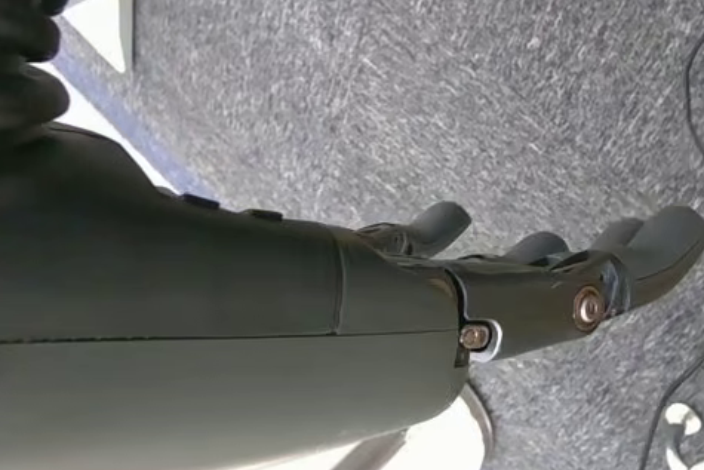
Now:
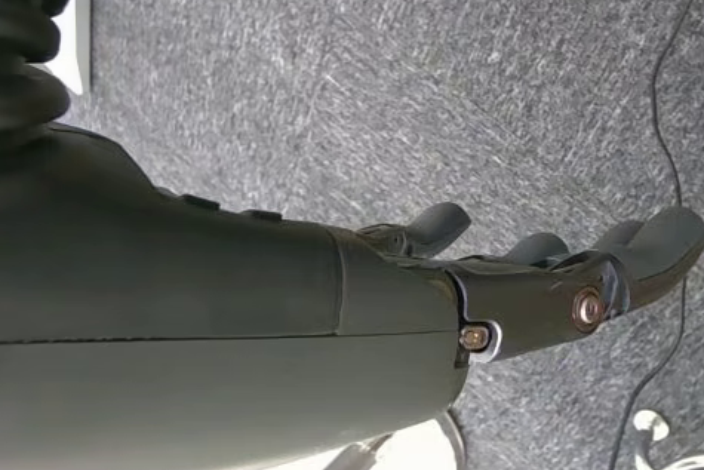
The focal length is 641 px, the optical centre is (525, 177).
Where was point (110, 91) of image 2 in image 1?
[152, 69]
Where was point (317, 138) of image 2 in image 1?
[353, 121]
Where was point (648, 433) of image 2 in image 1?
[680, 427]
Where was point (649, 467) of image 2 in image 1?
[680, 461]
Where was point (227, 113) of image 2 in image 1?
[265, 93]
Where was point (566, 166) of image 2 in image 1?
[605, 156]
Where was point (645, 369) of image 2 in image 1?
[679, 363]
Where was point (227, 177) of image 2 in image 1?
[264, 157]
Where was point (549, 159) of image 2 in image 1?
[587, 148]
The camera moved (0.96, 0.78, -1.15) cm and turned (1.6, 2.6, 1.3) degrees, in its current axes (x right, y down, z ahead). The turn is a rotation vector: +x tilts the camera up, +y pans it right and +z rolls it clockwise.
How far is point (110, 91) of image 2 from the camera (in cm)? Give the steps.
Same point in image 1: (152, 69)
Lens distortion: small
Without the rotation = (152, 69) rotated by (-1.6, -2.6, -1.3) degrees = (111, 94)
Disparity in y = 94 − 91 = 3 px, too small to triangulate
Estimated depth ≈ 125.9 cm
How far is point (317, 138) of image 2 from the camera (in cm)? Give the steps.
Same point in image 1: (353, 121)
Lens distortion: small
Without the rotation = (353, 121) rotated by (-1.6, -2.6, -1.3) degrees = (321, 143)
Disparity in y = 143 − 138 = 5 px, too small to triangulate
Estimated depth ≈ 100.6 cm
